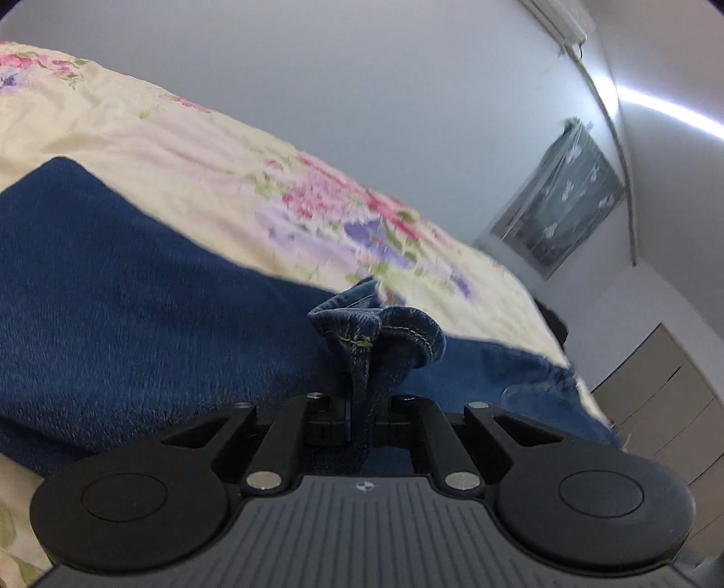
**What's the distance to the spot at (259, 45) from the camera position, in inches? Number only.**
46.7

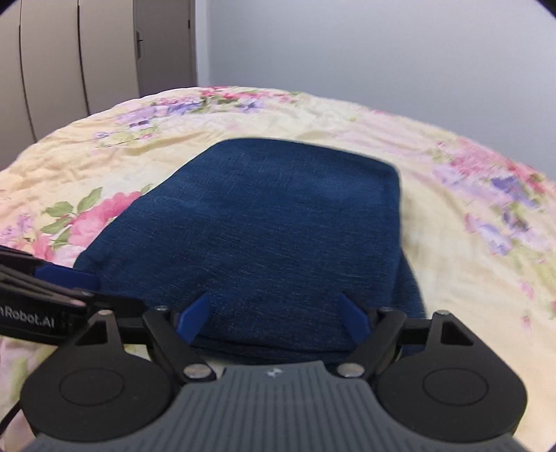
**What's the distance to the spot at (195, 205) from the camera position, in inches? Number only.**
9.1

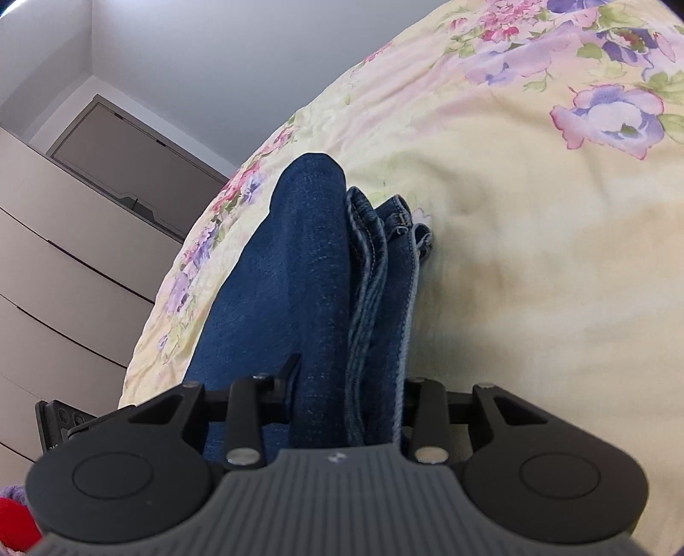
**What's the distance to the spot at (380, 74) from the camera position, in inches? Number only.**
15.5

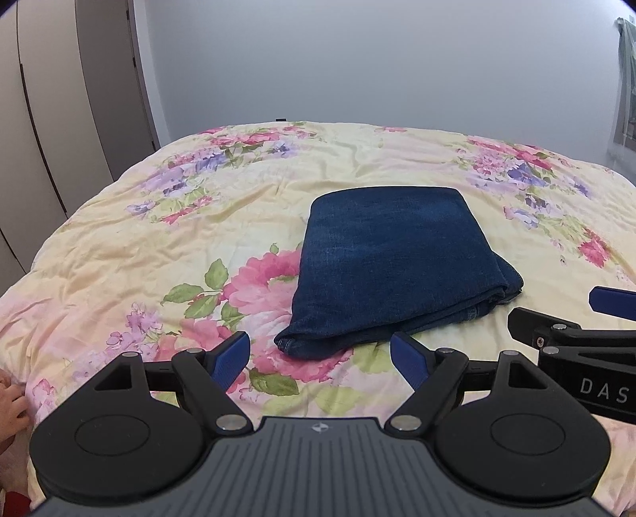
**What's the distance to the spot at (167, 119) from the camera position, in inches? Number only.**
93.3

